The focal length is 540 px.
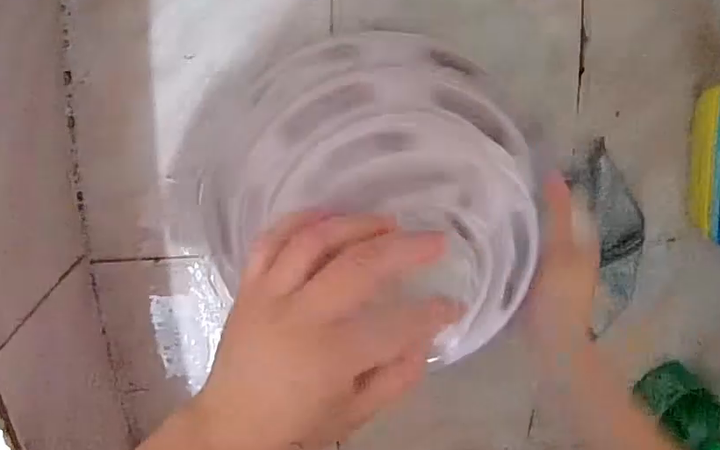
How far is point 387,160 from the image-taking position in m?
0.27

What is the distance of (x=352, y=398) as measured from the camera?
0.23 m

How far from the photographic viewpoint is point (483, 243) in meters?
0.27

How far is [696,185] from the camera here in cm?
42.4

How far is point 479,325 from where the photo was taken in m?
0.30

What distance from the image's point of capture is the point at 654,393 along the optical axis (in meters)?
0.47

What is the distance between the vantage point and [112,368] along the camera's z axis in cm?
42.6

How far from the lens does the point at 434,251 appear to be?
0.804 feet

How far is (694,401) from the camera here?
0.48m
